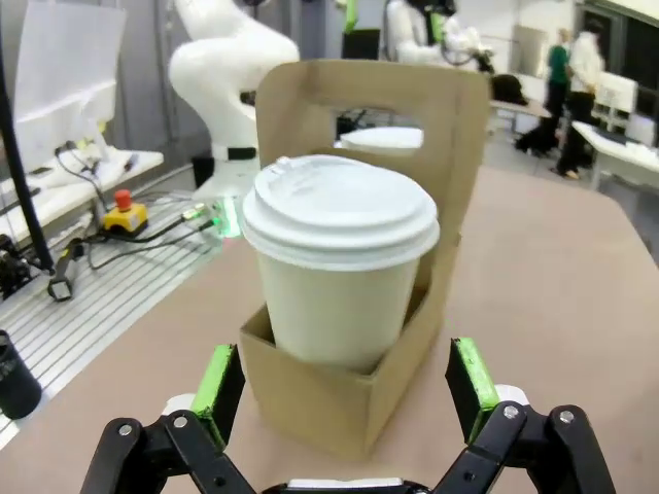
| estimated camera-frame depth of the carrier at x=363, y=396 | 18 centimeters |
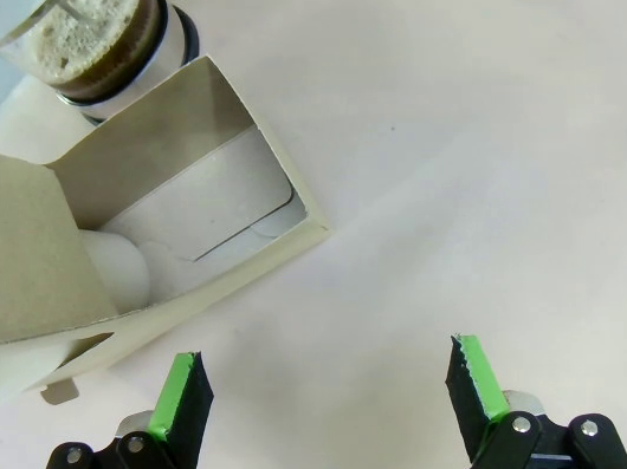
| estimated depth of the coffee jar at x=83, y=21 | 18 centimeters |
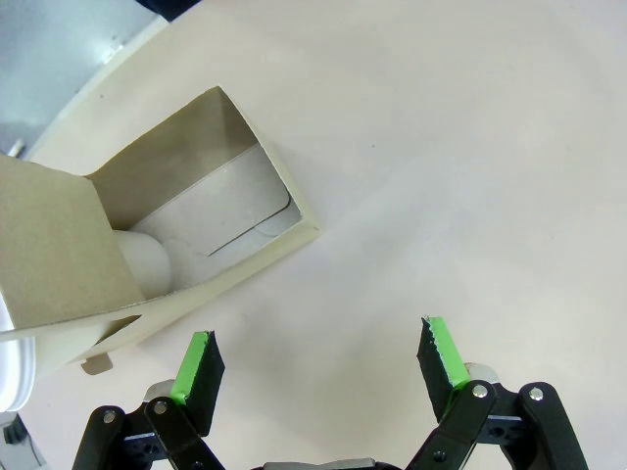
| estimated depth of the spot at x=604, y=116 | 22 centimeters |
